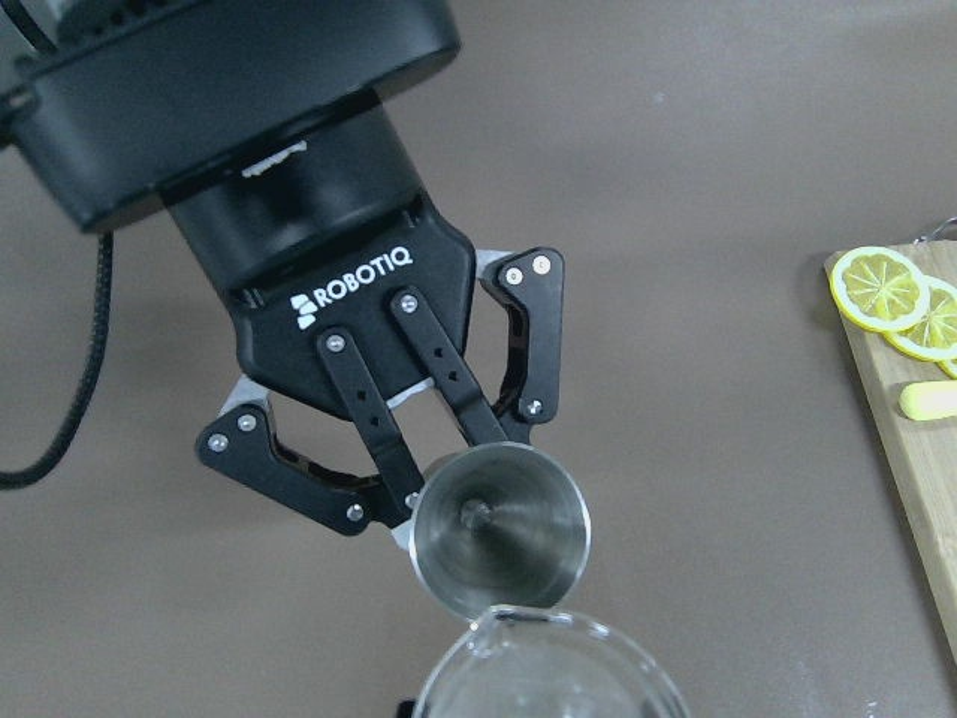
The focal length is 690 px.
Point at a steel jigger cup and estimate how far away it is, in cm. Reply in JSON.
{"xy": [500, 516], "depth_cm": 22.9}
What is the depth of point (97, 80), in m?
0.115
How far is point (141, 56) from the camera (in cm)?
11.6
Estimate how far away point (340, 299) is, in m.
0.215
